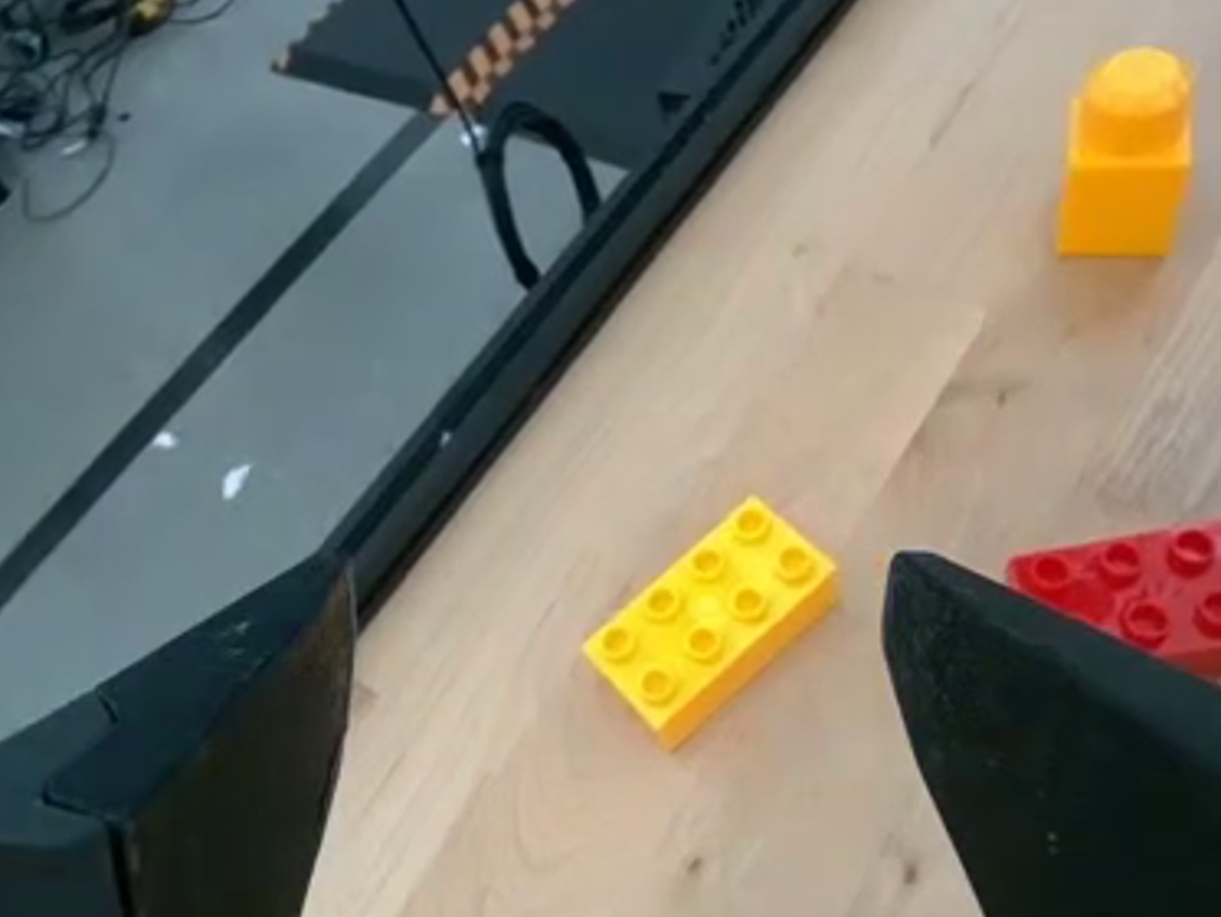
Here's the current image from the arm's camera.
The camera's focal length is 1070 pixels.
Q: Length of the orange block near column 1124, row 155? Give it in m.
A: Roughly 0.061 meters.
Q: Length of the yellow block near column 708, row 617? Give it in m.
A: Roughly 0.065 meters.
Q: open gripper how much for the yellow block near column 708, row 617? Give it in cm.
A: 3.7 centimeters or so.
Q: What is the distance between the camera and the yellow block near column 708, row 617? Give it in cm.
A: Roughly 27.9 centimeters.
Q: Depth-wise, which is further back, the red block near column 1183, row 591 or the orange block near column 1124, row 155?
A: Farther: the orange block
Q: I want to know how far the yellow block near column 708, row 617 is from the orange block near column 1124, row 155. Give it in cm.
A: The distance is about 17.4 centimeters.
